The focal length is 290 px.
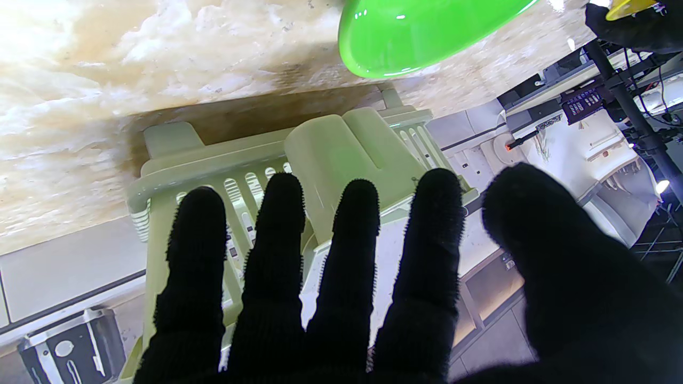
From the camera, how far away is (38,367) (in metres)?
0.391

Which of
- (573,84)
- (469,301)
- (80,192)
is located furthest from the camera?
(573,84)

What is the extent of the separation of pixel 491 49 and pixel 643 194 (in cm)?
302.3

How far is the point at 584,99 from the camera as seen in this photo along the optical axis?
159.8 cm

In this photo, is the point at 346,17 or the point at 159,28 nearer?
the point at 346,17

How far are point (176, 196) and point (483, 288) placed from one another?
0.830 metres

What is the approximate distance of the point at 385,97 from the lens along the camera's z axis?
42.4cm

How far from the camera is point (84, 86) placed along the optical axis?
0.604 feet

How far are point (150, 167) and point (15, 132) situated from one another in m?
0.083

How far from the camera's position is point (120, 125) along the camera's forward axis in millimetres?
240

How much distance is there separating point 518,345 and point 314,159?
2.970 feet

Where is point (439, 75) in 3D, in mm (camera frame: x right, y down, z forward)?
(173, -182, 458)

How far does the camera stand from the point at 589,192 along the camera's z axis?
2153 millimetres

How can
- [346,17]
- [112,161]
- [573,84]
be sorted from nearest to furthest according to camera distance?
[346,17]
[112,161]
[573,84]

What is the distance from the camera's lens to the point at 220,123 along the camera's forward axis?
30.8 centimetres

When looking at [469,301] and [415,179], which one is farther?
[469,301]

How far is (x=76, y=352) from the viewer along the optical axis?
1.370 feet

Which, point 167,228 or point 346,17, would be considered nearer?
point 346,17

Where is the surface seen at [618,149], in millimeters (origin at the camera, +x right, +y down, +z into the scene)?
(2427, -351, 2406)

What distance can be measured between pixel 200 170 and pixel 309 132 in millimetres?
96

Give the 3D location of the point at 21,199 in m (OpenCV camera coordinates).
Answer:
(-0.306, 0.009, 0.284)

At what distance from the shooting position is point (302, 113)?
37.5 centimetres

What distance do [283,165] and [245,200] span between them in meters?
0.052
